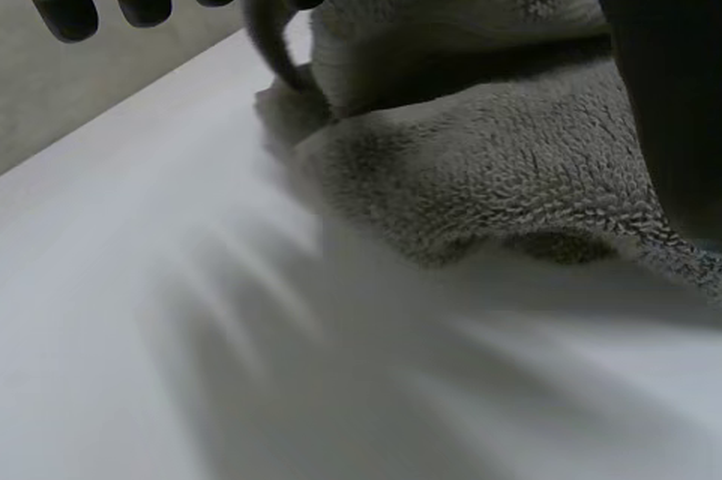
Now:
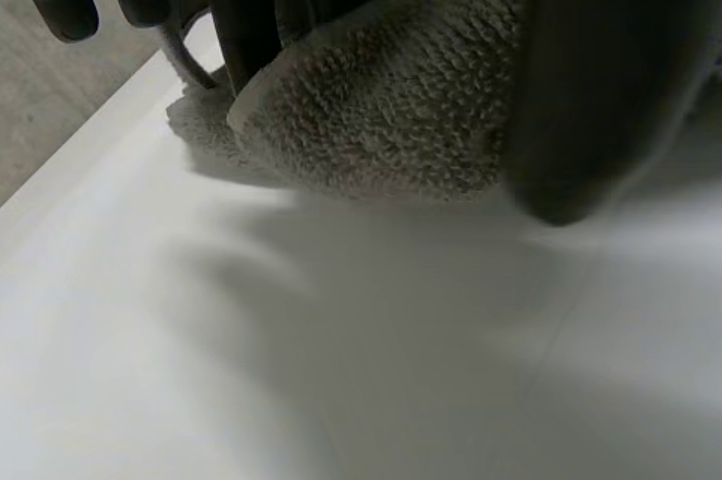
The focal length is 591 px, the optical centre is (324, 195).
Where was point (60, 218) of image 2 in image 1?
[145, 146]
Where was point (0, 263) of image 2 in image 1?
[87, 169]
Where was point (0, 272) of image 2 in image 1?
[85, 177]
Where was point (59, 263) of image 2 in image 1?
[135, 186]
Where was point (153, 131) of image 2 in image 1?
[241, 94]
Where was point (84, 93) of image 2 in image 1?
[191, 37]
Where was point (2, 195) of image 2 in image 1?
[99, 107]
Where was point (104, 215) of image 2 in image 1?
[181, 157]
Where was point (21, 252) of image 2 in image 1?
[106, 165]
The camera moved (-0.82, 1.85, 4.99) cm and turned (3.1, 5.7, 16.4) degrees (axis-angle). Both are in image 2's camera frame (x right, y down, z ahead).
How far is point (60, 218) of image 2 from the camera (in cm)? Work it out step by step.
In image 1: (145, 146)
Lens distortion: small
Without the rotation = (145, 146) rotated by (-3.1, -5.7, -16.4) degrees = (77, 239)
Disparity in y = 239 − 218 = 21 px
Pixels from centre = 239 − 195 = 44 px
Depth = (focal length × move down − pixels from centre × move ahead) / disparity = (591 × 1.85 − 44 × 4.99) / 21 = (1093.35 − 219.56) / 21 = 873.79 / 21 = 41.6 cm
